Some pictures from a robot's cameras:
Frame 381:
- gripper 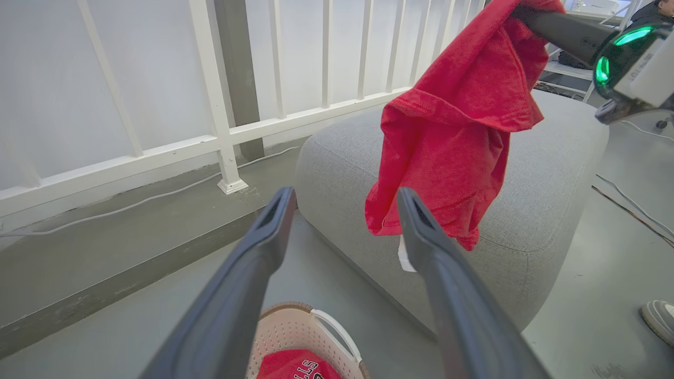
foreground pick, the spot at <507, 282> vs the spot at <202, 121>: spot at <507, 282>
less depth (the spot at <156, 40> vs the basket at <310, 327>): basket at <310, 327>
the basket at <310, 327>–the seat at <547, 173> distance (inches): 20.3
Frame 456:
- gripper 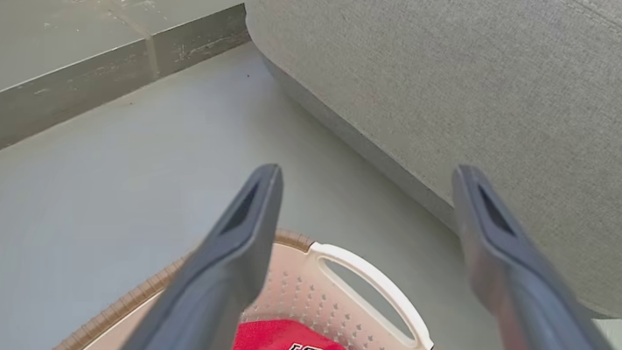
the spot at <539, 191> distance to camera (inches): 12.8
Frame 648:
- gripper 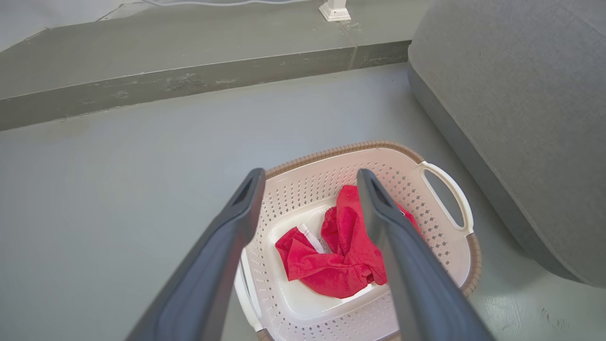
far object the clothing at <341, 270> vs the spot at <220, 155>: spot at <220, 155>
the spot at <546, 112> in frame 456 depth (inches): 11.5
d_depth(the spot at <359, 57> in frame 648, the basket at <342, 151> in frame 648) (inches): 11.0
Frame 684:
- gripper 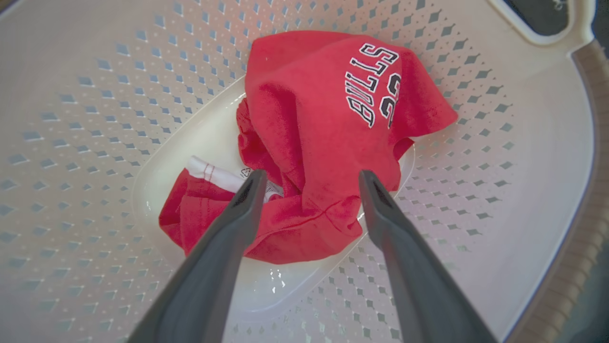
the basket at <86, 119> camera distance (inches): 4.9
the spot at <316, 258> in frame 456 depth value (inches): 12.7
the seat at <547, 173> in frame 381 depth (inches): 18.4
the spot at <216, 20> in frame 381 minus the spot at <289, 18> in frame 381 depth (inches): -5.0
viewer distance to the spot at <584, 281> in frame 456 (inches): 13.4
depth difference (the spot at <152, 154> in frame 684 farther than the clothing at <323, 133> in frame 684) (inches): 2.1
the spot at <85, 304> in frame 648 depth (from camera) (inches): 12.9
